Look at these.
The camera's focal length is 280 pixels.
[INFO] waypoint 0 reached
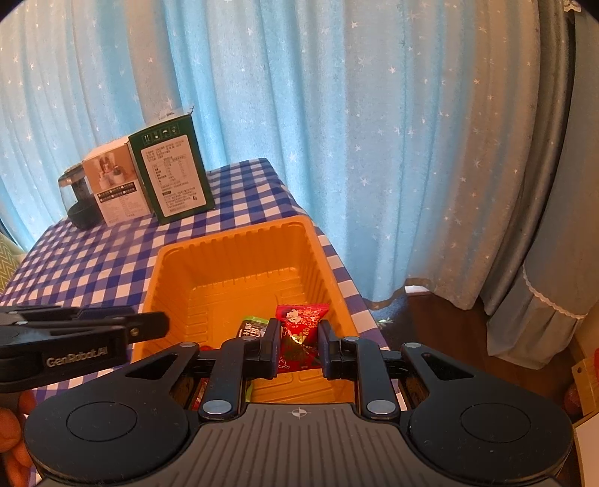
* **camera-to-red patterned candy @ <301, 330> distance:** 0.13 m
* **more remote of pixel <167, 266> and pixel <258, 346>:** Pixel <167, 266>
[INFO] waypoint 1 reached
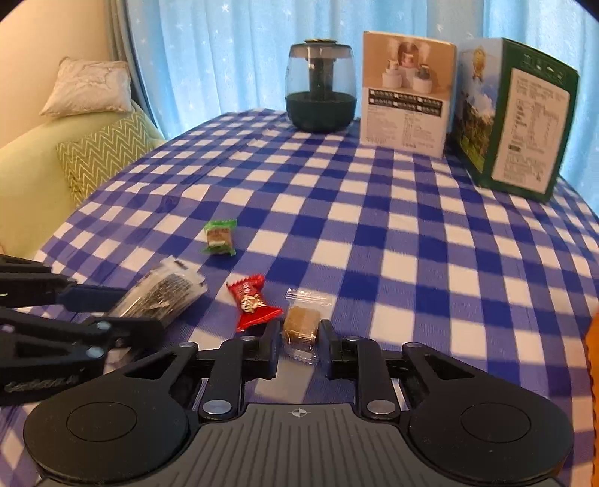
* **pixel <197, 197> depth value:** 0.30 m
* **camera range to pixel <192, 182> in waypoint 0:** 0.51 m
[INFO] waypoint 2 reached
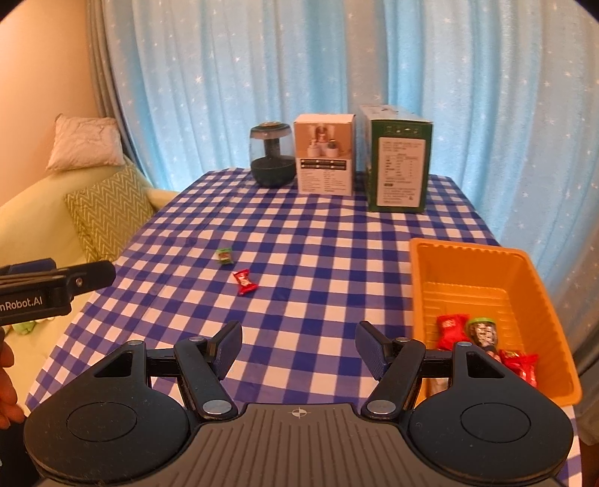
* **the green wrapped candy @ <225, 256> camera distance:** 0.50 m
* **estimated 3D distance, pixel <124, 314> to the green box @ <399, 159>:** 0.59 m
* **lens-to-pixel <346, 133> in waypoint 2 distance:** 0.58 m
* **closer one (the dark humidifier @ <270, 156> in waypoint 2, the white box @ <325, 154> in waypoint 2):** The white box
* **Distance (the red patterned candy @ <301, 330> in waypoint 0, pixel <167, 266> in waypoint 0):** 0.28 m
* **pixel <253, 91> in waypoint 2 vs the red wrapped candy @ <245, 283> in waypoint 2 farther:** Pixel <253, 91> in waypoint 2
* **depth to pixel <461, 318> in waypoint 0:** 1.15 m
